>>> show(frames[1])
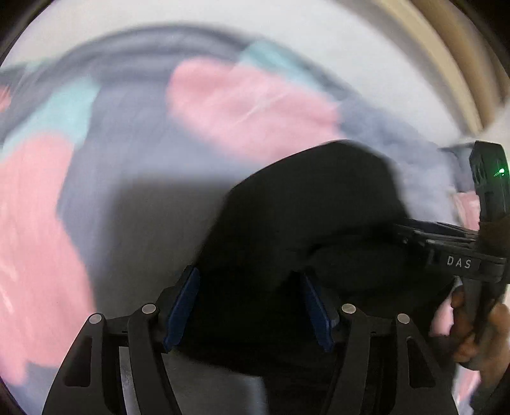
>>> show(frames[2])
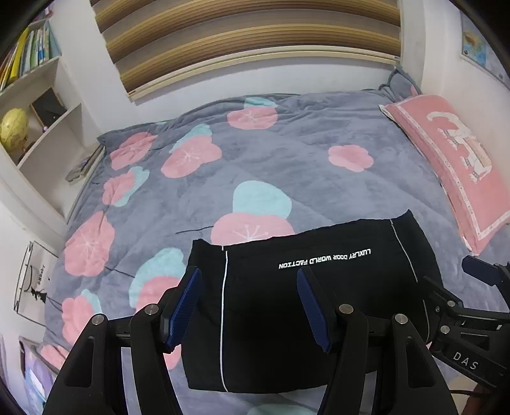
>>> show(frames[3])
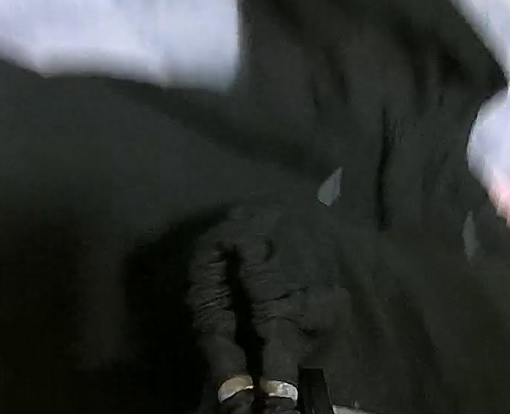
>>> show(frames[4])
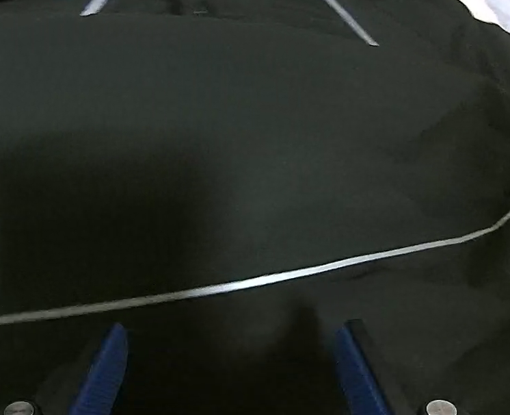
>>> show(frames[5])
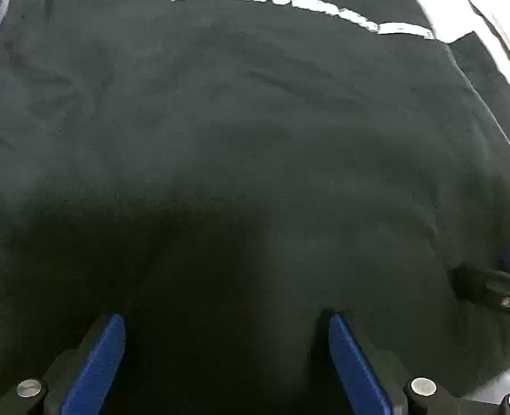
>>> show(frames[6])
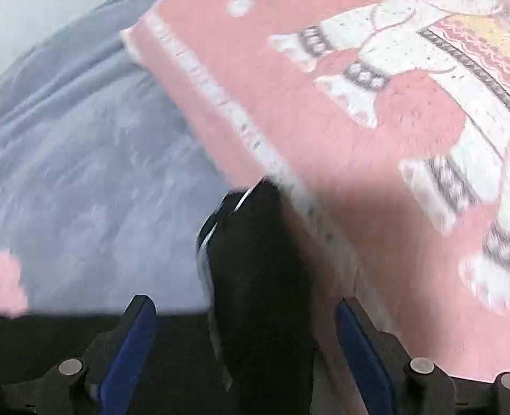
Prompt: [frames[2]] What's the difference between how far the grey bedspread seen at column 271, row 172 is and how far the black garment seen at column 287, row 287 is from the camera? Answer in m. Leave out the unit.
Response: 0.267

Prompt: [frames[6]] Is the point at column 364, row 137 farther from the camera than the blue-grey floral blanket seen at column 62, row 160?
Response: no

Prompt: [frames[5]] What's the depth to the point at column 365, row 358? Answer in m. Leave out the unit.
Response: 0.089

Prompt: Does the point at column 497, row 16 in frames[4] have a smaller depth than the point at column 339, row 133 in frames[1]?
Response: no

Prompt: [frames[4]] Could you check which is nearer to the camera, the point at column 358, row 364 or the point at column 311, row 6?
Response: point at column 358, row 364

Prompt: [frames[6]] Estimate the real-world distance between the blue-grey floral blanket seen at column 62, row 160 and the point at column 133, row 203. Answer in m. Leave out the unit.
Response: 0.141

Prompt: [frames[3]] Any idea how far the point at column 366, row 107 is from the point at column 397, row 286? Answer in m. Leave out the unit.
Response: 0.113

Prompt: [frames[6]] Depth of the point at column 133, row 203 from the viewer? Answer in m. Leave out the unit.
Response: 0.325

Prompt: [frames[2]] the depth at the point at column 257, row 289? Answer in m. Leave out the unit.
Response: 0.327

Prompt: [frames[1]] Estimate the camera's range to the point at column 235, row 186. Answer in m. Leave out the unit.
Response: 0.139

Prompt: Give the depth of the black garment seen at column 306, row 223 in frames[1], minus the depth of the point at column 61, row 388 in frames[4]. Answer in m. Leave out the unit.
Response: 0.045

